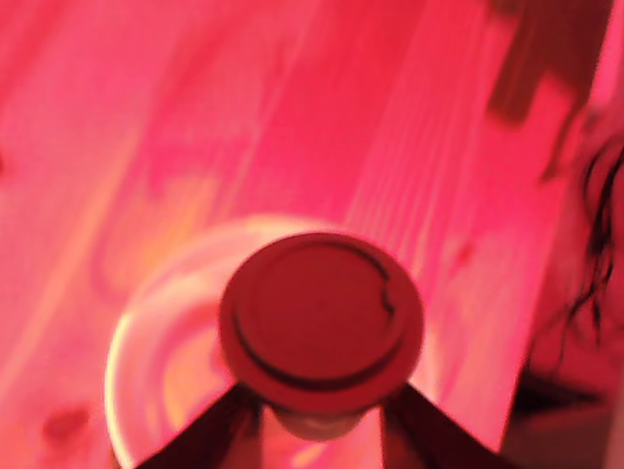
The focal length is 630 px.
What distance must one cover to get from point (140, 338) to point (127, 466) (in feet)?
0.101

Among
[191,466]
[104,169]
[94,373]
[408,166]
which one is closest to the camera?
[191,466]

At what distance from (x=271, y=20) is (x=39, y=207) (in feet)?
0.422

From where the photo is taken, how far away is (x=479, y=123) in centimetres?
28.7

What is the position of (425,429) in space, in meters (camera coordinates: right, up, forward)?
(0.018, -0.031, 0.102)

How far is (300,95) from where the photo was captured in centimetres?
27.5

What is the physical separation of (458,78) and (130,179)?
15.2cm

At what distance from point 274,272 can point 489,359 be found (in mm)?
177

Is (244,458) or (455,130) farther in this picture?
(455,130)

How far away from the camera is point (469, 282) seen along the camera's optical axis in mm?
262

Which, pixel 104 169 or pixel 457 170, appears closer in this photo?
pixel 104 169

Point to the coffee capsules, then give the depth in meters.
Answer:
(320, 321), 0.095 meters

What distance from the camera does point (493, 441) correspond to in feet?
0.798

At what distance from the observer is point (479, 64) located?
29.6 centimetres

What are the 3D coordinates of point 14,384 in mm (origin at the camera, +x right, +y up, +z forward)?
(-105, -53, 220)

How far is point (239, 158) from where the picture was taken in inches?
10.28

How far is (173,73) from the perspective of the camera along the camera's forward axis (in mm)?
267

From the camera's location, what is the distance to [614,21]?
0.319 m
